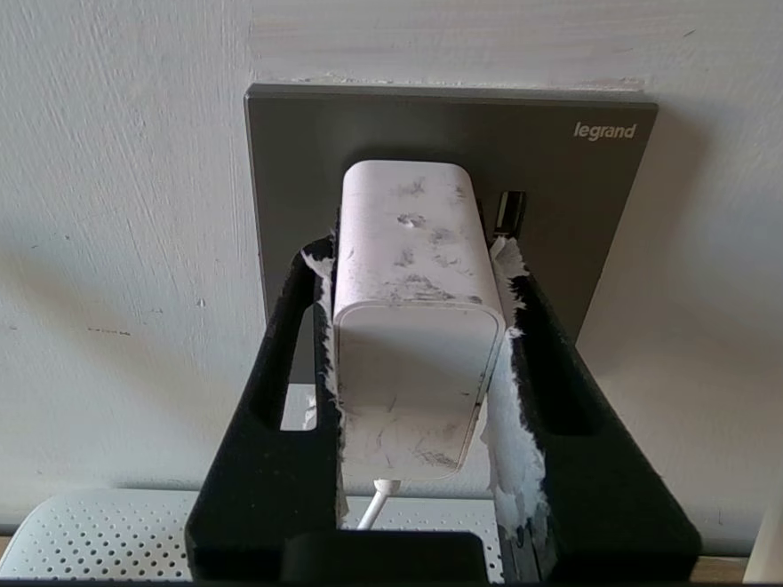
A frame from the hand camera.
How far off is the white router from whoever took this picture? Round it. Say it as you would aloud.
Answer:
twenty-one centimetres
How wide is the adapter, so I know how far to open the claw? Round it. Say it as you would aloud.
Answer:
three centimetres
Longest side of the adapter — how long? Round it. Say it as you would aloud.
Answer:
seven centimetres
In this image, which is closer: the dark grey wall socket or the adapter?
Answer:
the adapter
The adapter to the white router, how far? Round it. Say it as you would aloud.
Answer:
eighteen centimetres
